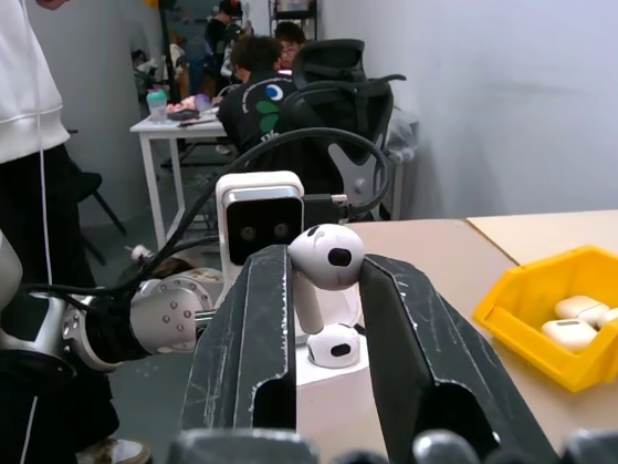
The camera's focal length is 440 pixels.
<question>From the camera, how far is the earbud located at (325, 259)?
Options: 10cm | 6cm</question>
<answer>10cm</answer>
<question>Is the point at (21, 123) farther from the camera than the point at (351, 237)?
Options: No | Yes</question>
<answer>Yes</answer>
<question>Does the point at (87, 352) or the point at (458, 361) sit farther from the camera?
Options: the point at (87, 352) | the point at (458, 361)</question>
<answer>the point at (87, 352)</answer>
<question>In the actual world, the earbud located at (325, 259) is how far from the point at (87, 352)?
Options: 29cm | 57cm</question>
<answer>29cm</answer>
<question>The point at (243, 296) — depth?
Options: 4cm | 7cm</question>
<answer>7cm</answer>
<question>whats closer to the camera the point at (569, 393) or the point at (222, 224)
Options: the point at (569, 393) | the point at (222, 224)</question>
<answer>the point at (222, 224)</answer>
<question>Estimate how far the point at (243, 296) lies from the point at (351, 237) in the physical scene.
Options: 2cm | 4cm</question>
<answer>4cm</answer>
